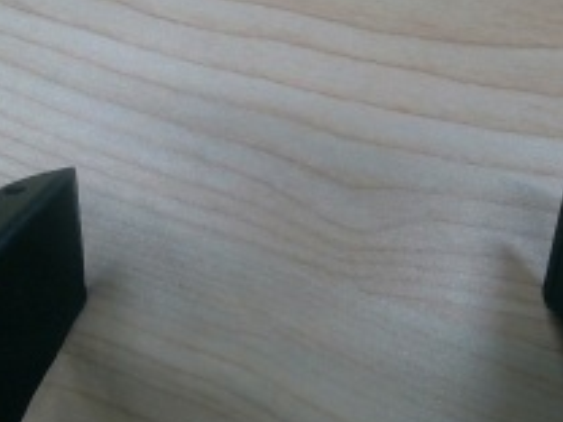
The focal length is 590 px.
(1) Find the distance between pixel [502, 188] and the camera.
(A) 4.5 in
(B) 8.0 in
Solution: A
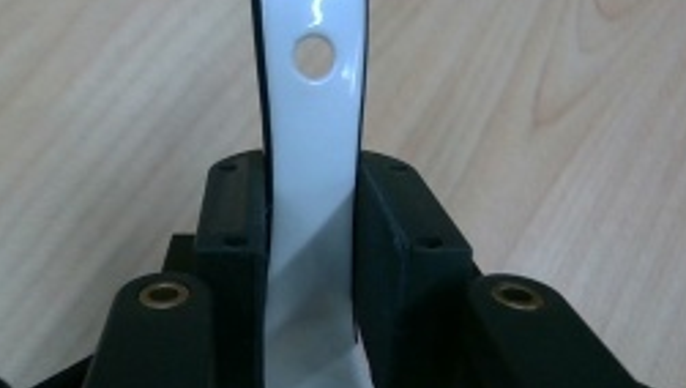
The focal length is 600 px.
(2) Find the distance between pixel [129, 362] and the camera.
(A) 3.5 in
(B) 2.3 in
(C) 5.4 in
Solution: B
